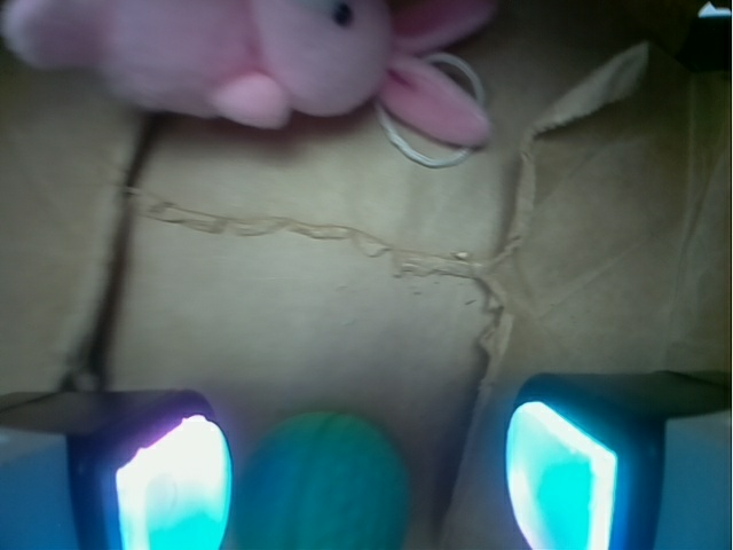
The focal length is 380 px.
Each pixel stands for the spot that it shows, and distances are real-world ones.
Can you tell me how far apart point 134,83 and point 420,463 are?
118 millimetres

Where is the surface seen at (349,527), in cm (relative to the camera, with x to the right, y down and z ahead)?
(0.0, 4.8, 7.1)

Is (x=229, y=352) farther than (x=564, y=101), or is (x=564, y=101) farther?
(x=229, y=352)

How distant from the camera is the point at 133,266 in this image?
4.19 inches

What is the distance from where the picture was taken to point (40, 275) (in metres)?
0.105

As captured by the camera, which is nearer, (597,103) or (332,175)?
(597,103)

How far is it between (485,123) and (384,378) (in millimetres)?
74

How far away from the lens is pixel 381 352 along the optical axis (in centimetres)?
10.7

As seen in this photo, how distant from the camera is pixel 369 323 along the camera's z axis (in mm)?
108

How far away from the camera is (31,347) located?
103mm

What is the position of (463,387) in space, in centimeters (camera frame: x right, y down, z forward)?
(3.2, 3.1, 10.6)

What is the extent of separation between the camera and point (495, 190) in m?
0.105

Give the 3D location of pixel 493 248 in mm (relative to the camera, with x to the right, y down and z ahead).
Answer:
(40, -9, 105)

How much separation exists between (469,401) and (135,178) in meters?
0.115

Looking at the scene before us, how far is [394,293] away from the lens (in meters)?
0.107

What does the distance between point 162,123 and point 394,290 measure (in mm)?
83

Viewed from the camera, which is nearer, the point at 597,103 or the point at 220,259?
the point at 597,103

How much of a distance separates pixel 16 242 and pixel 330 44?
0.354 ft

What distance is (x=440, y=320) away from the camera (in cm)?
10.7

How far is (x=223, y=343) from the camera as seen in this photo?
107 millimetres
